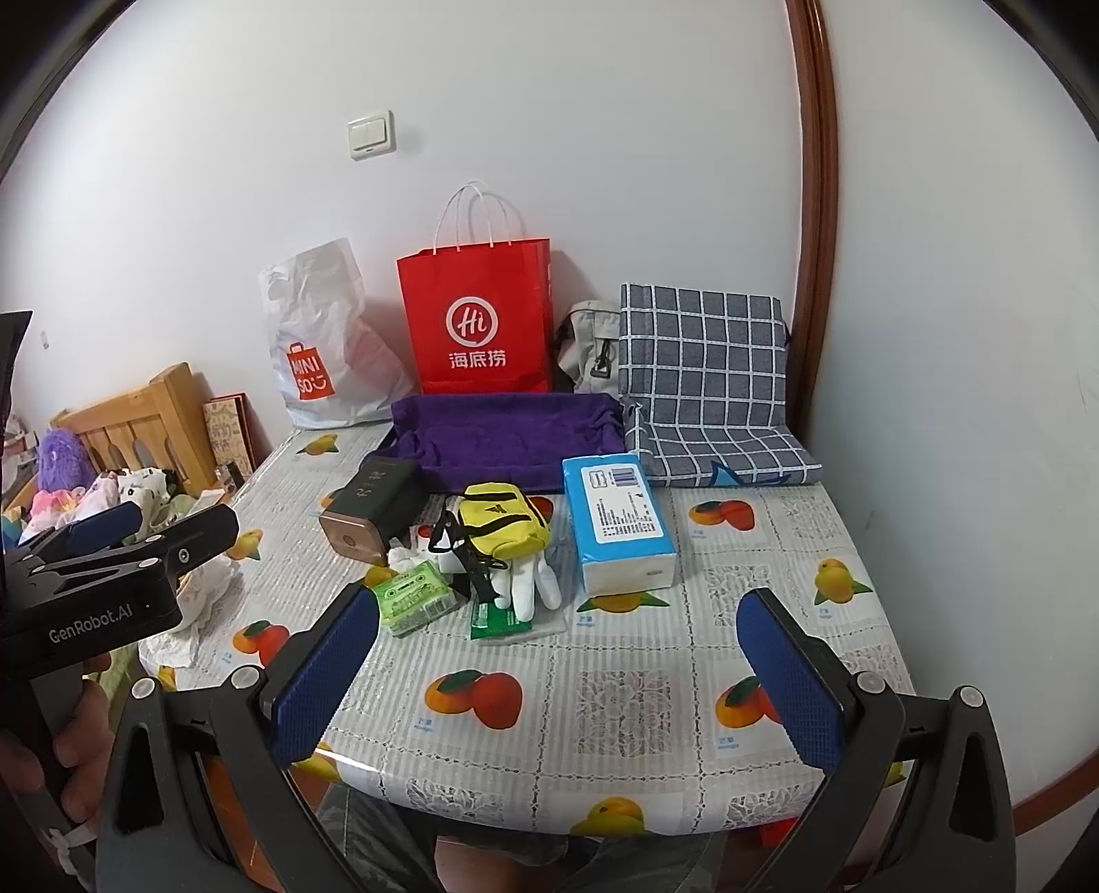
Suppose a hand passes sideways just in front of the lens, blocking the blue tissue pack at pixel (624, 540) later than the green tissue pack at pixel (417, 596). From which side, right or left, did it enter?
left
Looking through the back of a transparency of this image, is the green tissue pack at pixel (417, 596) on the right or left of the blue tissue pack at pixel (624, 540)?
right
